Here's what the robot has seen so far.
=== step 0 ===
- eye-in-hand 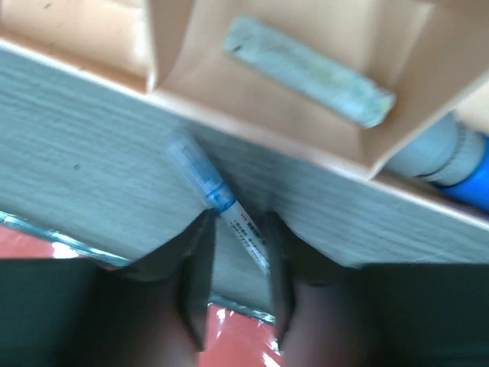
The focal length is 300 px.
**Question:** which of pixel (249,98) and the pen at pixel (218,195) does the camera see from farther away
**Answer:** the pen at pixel (218,195)

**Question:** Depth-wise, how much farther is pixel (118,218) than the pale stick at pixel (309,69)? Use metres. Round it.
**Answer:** approx. 0.07 m

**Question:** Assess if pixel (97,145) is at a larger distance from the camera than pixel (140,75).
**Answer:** yep

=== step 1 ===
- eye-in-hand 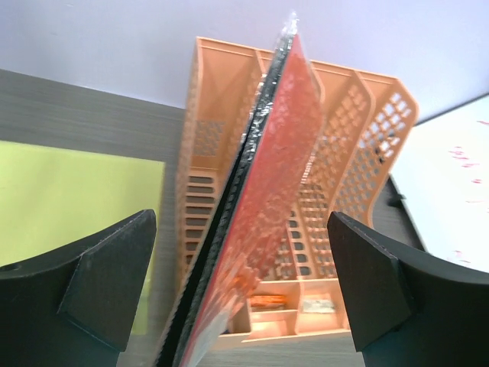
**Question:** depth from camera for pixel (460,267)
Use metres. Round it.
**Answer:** approx. 0.08 m

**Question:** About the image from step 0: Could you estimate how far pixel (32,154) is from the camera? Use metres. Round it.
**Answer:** approx. 0.15 m

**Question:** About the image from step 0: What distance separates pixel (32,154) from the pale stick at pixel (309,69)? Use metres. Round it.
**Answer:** approx. 0.15 m

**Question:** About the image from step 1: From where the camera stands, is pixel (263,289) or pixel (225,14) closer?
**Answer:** pixel (263,289)

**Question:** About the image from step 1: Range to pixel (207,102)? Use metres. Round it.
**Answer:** approx. 0.46 m

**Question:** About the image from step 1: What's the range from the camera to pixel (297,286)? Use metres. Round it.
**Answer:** approx. 0.42 m

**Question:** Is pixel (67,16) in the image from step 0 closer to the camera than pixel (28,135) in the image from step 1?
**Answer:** yep

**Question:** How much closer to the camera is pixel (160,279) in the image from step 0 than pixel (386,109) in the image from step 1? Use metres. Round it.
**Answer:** 0.45 m

